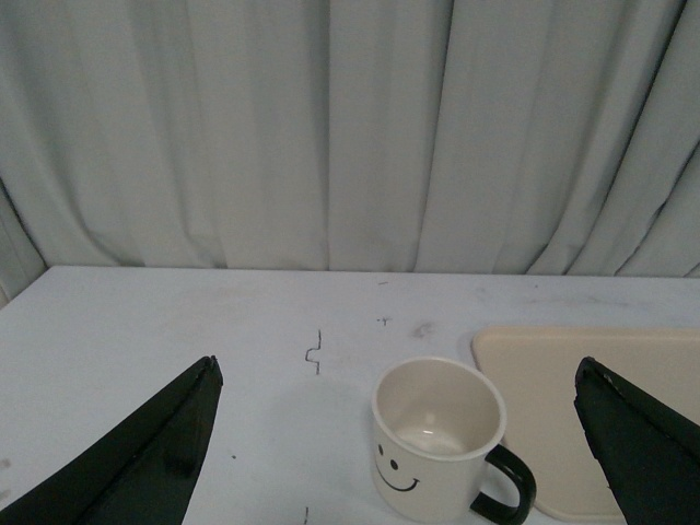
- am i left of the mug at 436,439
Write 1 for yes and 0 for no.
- 1
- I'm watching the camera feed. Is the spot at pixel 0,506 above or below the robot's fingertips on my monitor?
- below
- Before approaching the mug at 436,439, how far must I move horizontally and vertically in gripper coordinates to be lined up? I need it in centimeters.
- 6.9 centimeters to the right, 25.3 centimeters down
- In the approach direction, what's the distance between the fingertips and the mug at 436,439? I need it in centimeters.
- 18.0 centimeters
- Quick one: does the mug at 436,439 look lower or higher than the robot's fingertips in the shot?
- lower
